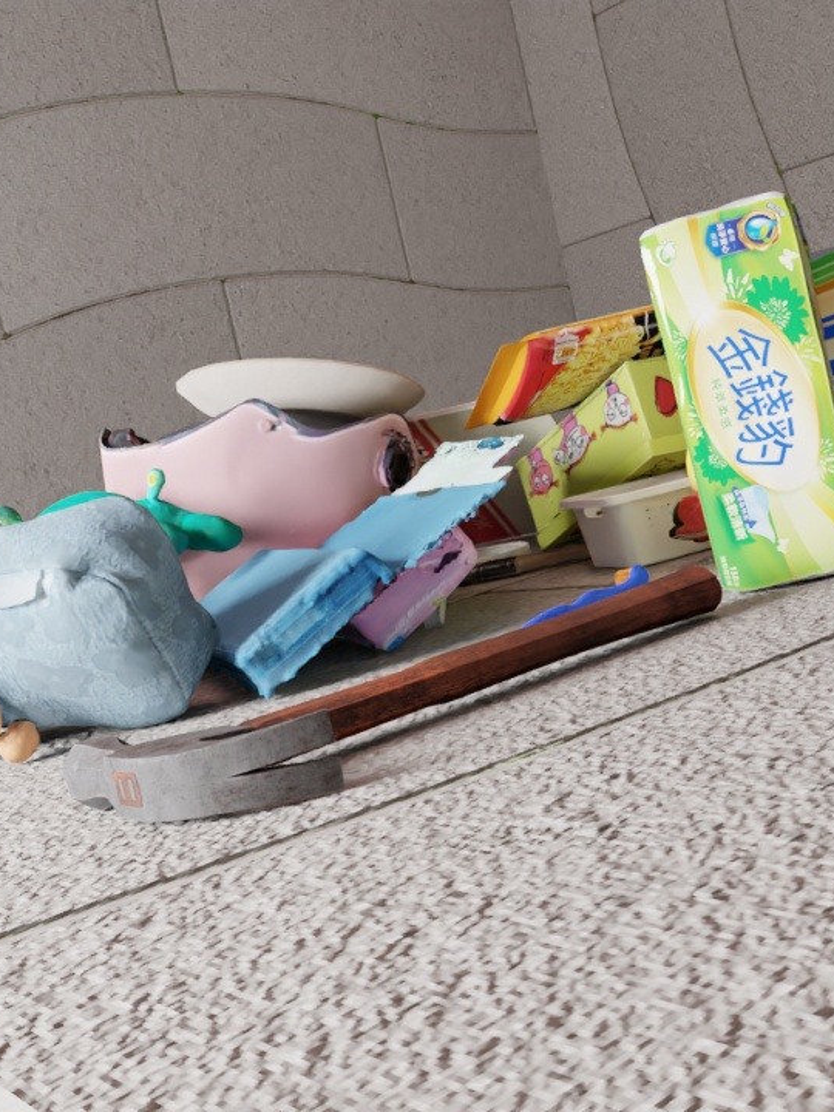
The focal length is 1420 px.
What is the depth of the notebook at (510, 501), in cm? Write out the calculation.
Edges: (408, 419), (556, 419)
Real size ≈ 12.6 cm
Size in pixels = 556 - 408 = 148 px
Distance = focal length · real size / size in pixels = 1420 · 12.6 / 148 = 120.9 cm
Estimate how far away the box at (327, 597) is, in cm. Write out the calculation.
Edges: (251, 686), (504, 482)
Real size ≈ 18.9 cm
Size in pixels = √((504 - 251)² + (686 - 482)²) = 325 px
Distance = focal length · real size / size in pixels = 1420 · 18.9 / 325 = 82.6 cm
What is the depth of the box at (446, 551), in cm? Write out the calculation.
Edges: (469, 440), (389, 649)
Real size ≈ 14.1 cm
Size in pixels = √((469 - 389)² + (649 - 440)²) = 224 px
Distance = focal length · real size / size in pixels = 1420 · 14.1 / 224 = 89.4 cm
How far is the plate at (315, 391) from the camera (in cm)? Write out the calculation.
Edges: (175, 386), (424, 390)
Real size ≈ 19.1 cm
Size in pixels = √((424 - 175)² + (390 - 386)²) = 249 px
Distance = focal length · real size / size in pixels = 1420 · 19.1 / 249 = 108.9 cm
